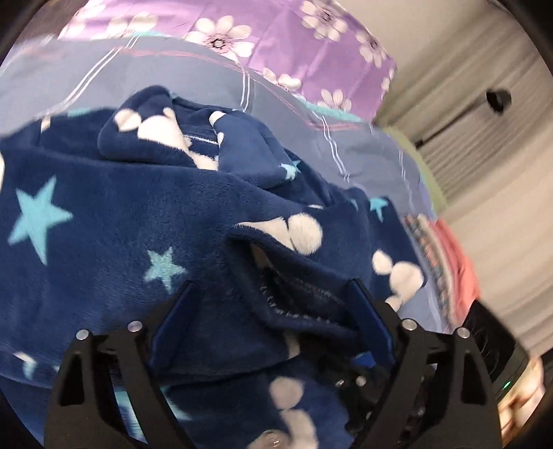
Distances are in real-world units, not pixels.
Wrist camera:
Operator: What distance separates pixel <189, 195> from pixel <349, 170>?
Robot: 50.3 cm
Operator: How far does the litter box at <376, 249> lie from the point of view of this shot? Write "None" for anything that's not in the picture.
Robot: None
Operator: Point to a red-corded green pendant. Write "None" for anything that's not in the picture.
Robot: None
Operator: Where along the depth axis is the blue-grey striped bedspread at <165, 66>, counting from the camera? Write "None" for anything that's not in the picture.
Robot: 27.8 cm
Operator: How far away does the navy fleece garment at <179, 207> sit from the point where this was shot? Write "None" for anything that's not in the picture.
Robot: 12.1 cm
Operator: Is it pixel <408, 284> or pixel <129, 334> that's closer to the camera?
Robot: pixel <129, 334>
